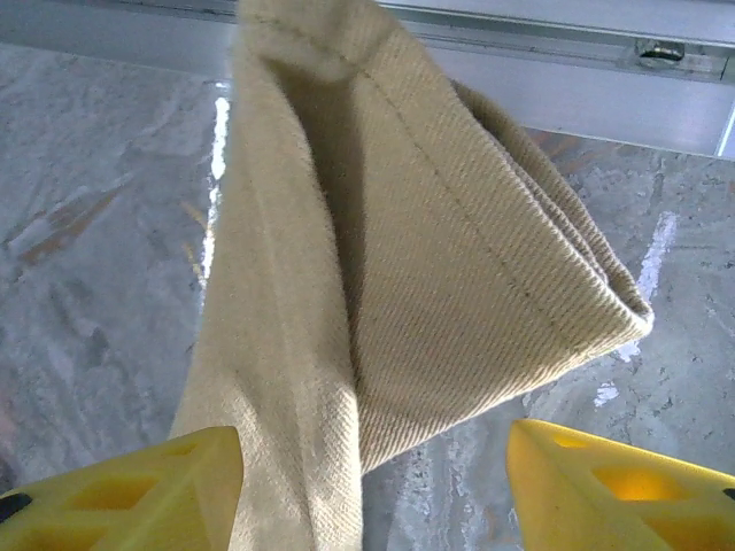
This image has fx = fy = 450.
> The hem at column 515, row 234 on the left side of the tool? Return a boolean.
False
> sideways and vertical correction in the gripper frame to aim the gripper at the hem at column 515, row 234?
The gripper should go 2.8 centimeters right and 4.1 centimeters up.
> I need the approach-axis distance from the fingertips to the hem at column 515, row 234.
Looks like 1.5 centimeters.
